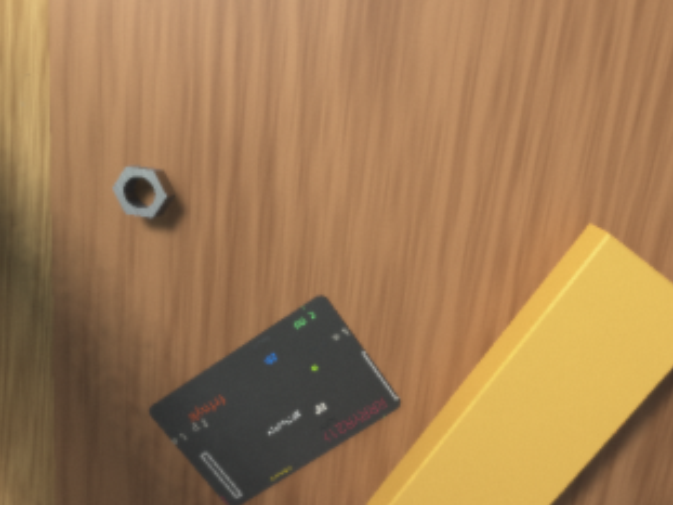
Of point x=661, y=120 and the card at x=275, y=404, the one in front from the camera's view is point x=661, y=120.
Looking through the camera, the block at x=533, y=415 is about 8.1 inches away.
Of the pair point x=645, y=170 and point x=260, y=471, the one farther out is point x=260, y=471.
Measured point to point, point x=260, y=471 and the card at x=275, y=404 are 1.2 inches apart.
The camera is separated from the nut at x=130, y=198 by 9.4 inches.
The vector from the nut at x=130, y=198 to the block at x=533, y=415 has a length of 6.3 inches.
